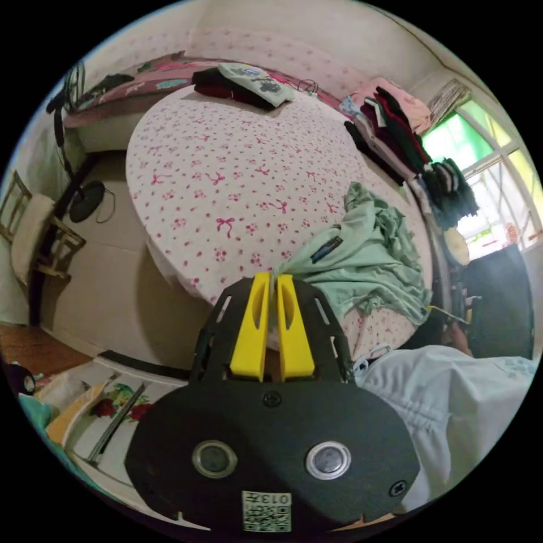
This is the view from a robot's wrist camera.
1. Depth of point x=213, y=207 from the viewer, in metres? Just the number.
0.214
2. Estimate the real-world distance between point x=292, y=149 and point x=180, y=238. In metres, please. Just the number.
0.343
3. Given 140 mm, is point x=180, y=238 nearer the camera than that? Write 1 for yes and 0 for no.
0
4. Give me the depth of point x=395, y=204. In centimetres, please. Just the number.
50.3
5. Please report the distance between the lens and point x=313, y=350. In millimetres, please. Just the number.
68
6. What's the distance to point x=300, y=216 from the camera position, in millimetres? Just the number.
270
